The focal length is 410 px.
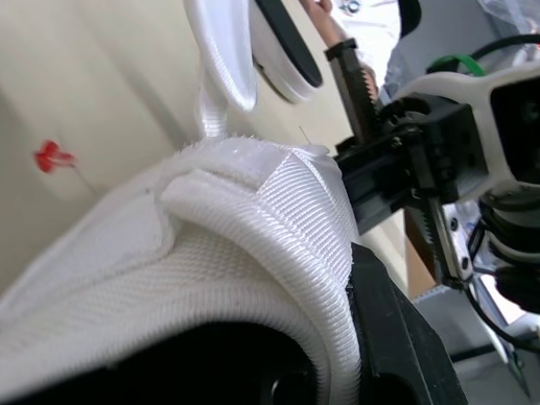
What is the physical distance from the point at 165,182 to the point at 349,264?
0.034m

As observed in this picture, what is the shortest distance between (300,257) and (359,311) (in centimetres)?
1.5

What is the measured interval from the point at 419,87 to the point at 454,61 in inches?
1.47

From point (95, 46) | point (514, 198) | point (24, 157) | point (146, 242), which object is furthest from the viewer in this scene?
point (514, 198)

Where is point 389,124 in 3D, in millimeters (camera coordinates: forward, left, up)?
(182, -53, 34)

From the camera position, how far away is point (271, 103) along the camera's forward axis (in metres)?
0.333

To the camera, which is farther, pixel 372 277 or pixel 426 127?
pixel 426 127

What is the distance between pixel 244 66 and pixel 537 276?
308 millimetres

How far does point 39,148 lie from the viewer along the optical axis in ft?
0.447

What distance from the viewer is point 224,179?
61mm

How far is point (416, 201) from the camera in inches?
6.96

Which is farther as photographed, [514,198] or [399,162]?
[514,198]

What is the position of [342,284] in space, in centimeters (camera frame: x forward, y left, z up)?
(6.7, -1.2, -1.3)

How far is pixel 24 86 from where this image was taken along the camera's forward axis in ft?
0.474

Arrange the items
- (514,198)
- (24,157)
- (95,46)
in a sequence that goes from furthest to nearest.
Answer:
(514,198), (95,46), (24,157)

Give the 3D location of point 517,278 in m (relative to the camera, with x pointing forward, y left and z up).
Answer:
(0.325, -0.201, -0.061)

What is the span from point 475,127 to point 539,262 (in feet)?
0.658

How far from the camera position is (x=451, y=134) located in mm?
162

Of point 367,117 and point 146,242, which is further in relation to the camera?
point 367,117

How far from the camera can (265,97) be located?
329mm

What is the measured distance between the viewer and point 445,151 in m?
0.161

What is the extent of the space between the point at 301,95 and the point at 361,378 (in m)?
0.321

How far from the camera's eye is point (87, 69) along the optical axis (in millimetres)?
175
